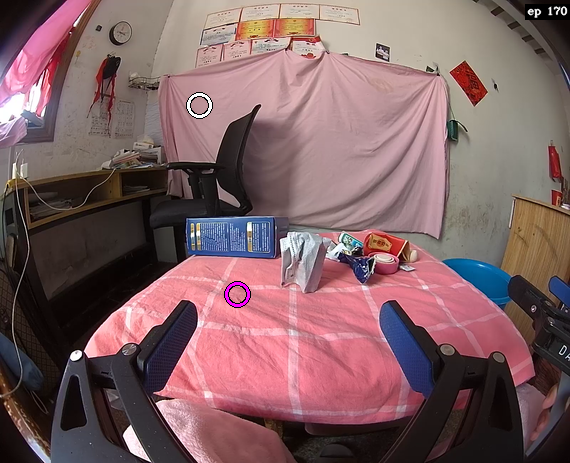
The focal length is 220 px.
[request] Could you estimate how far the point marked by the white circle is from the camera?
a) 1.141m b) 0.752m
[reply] a
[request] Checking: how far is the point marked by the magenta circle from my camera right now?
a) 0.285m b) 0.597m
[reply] a
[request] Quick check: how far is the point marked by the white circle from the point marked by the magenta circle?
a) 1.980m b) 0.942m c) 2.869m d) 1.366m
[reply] d
